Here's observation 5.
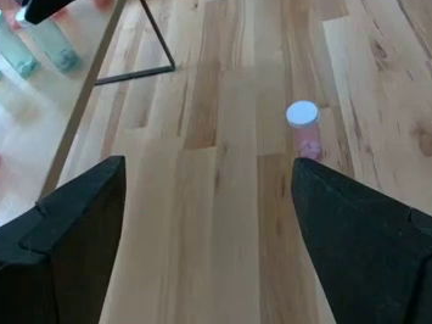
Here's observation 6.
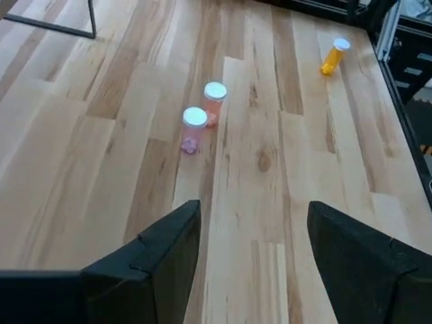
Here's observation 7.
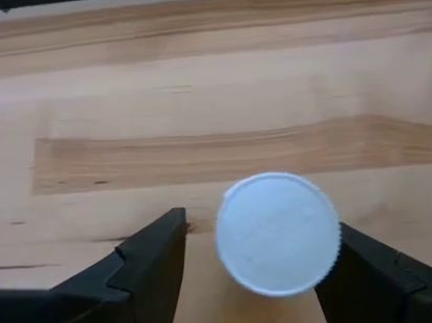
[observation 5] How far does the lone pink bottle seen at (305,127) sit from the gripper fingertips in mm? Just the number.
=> 250
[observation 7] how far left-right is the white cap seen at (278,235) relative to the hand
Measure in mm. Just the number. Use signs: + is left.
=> -2
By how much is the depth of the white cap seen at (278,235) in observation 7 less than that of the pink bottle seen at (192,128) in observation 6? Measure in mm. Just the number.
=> 255
